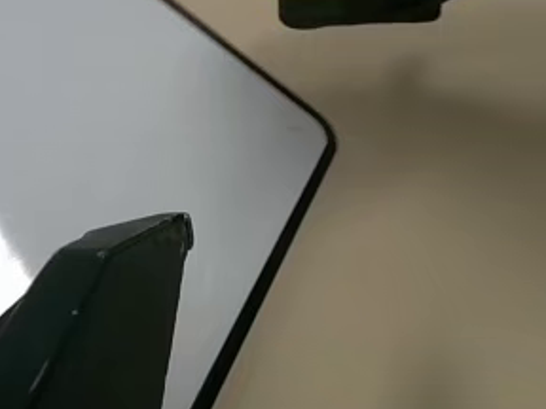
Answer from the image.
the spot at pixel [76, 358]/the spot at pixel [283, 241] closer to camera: spot at pixel [76, 358]
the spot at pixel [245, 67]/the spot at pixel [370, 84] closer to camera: spot at pixel [245, 67]
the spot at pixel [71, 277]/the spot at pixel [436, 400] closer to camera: spot at pixel [71, 277]
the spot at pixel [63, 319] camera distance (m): 0.07
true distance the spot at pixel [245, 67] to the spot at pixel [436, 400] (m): 0.13
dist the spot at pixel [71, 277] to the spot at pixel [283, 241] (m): 0.16
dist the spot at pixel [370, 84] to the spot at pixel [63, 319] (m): 0.28
